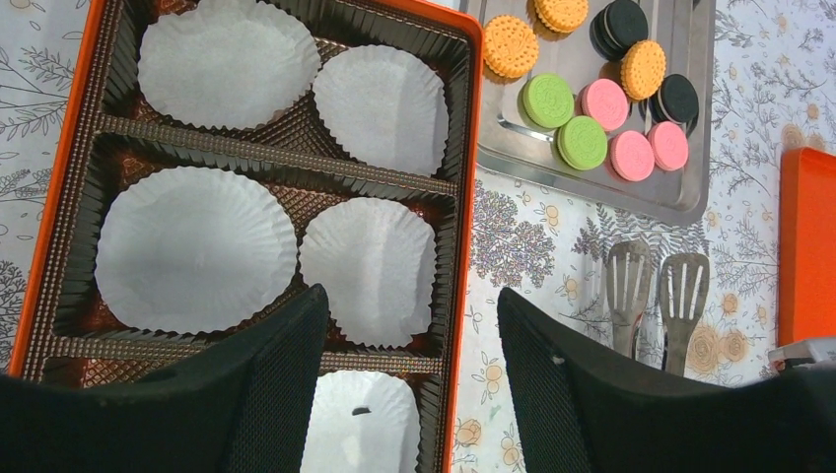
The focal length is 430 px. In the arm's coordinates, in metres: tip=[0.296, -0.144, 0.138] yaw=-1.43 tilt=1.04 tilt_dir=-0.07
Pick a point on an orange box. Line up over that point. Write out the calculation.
Orange box: pixel (77, 347)
Going straight down, the gripper lands at: (347, 294)
Offset right in the image ≈ -0.128 m
Offset up in the image ≈ -0.024 m
Image right, in the arm's axes = (cos(yaw), sin(yaw)) = (cos(-1.43), sin(-1.43)) = (0.140, -0.990)
Image up, in the arm's axes = (-sin(yaw), cos(yaw)) = (0.990, 0.140)
Move = offset right × image right + offset up × image up = -0.128 × (0.140, -0.990) + (-0.024) × (0.990, 0.140) = (-0.042, 0.123) m
Target = tip + move = (0.296, -0.144) + (-0.042, 0.123) = (0.254, -0.021) m
Distance to move = √((-0.042)² + 0.123²) = 0.130 m
Lined up before moving (within 0.02 m)? 0.130 ≥ 0.02, so no
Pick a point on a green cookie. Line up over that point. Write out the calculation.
Green cookie: pixel (547, 93)
Going straight down, the gripper lands at: (347, 294)
Offset right in the image ≈ 0.154 m
Offset up in the image ≈ 0.159 m
Image right, in the arm's axes = (cos(yaw), sin(yaw)) = (cos(-1.43), sin(-1.43)) = (0.140, -0.990)
Image up, in the arm's axes = (-sin(yaw), cos(yaw)) = (0.990, 0.140)
Move = offset right × image right + offset up × image up = 0.154 × (0.140, -0.990) + 0.159 × (0.990, 0.140) = (0.179, -0.130) m
Target = tip + move = (0.296, -0.144) + (0.179, -0.130) = (0.475, -0.274) m
Distance to move = √(0.179² + (-0.130)²) = 0.221 m
Lined up before moving (within 0.02 m)? 0.221 ≥ 0.02, so no
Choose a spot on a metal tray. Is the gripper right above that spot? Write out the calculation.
Metal tray: pixel (668, 197)
Going straight down, the gripper lands at: (347, 294)
Offset right in the image ≈ 0.289 m
Offset up in the image ≈ 0.088 m
Image right, in the arm's axes = (cos(yaw), sin(yaw)) = (cos(-1.43), sin(-1.43)) = (0.140, -0.990)
Image up, in the arm's axes = (-sin(yaw), cos(yaw)) = (0.990, 0.140)
Move = offset right × image right + offset up × image up = 0.289 × (0.140, -0.990) + 0.088 × (0.990, 0.140) = (0.128, -0.274) m
Target = tip + move = (0.296, -0.144) + (0.128, -0.274) = (0.424, -0.418) m
Distance to move = √(0.128² + (-0.274)²) = 0.302 m
Lined up (within 0.02 m)? 0.302 ≥ 0.02, so no
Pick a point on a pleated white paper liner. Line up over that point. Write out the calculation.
Pleated white paper liner: pixel (195, 258)
Going straight down, the gripper lands at: (347, 294)
Offset right in the image ≈ -0.087 m
Offset up in the image ≈ 0.019 m
Image right, in the arm's axes = (cos(yaw), sin(yaw)) = (cos(-1.43), sin(-1.43)) = (0.140, -0.990)
Image up, in the arm's axes = (-sin(yaw), cos(yaw)) = (0.990, 0.140)
Move = offset right × image right + offset up × image up = -0.087 × (0.140, -0.990) + 0.019 × (0.990, 0.140) = (0.007, 0.089) m
Target = tip + move = (0.296, -0.144) + (0.007, 0.089) = (0.303, -0.055) m
Distance to move = √(0.007² + 0.089²) = 0.089 m
Lined up before moving (within 0.02 m)? 0.089 ≥ 0.02, so no
